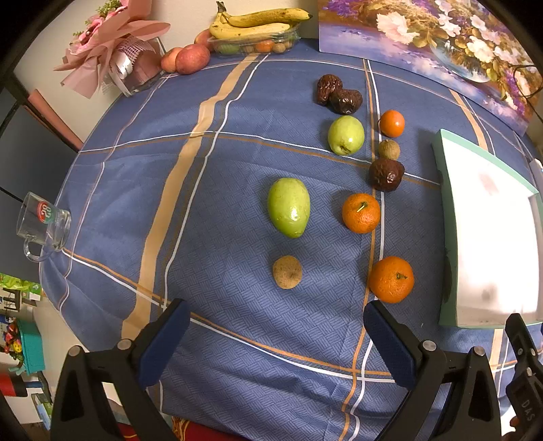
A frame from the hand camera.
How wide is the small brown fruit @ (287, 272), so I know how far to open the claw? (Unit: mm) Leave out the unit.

25

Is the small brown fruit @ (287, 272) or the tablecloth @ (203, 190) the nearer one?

small brown fruit

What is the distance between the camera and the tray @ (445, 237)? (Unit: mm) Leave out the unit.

163

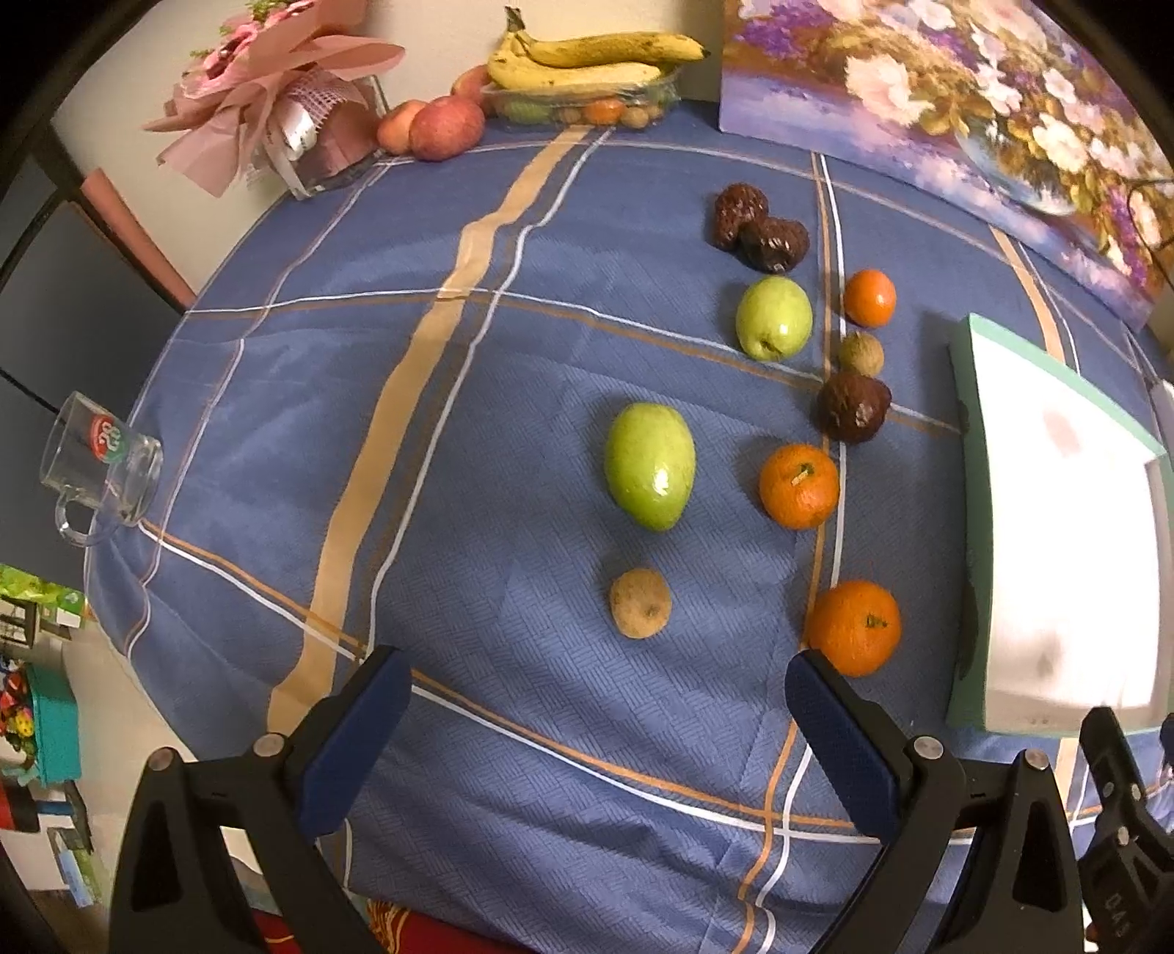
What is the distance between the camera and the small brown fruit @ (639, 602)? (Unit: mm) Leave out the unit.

166

